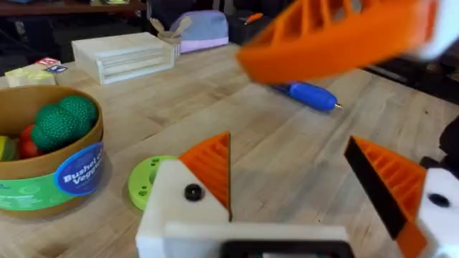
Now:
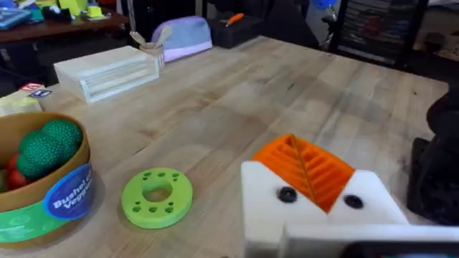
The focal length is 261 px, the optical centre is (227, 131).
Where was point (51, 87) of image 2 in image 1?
[67, 64]
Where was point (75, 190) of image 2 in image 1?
[86, 167]
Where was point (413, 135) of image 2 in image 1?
[421, 153]
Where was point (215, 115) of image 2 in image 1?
[226, 111]
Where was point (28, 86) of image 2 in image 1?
[45, 60]
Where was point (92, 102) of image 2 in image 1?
[105, 83]
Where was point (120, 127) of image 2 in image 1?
[131, 111]
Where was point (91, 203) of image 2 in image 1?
[98, 182]
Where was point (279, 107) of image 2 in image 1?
[290, 110]
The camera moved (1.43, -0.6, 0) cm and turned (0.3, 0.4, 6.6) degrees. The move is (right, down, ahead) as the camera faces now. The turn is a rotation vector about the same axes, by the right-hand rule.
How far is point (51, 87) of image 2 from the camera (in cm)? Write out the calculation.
Same point in image 1: (67, 64)
Lens distortion: small
With the camera's turn undone = (67, 64) rotated by (-0.3, -0.4, -6.6) degrees = (58, 84)
Parallax in x = 58 − 51 = 7 px, too small to triangulate
Depth ≈ 56.7 cm
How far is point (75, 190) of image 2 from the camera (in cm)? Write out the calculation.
Same point in image 1: (86, 167)
Lens distortion: small
With the camera's turn undone = (86, 167) rotated by (-0.3, -0.4, -6.6) degrees = (89, 185)
Parallax in x = 89 − 75 = 14 px
Pixels from centre = 89 − 227 = -138 px
Depth = (focal length × move right − pixels from centre × move ahead) ÷ parallax = (261 × 1.43 − (-138) × 0) ÷ 14 = (373.23 − 0) ÷ 14 = 373.23 ÷ 14 = 26.7 cm
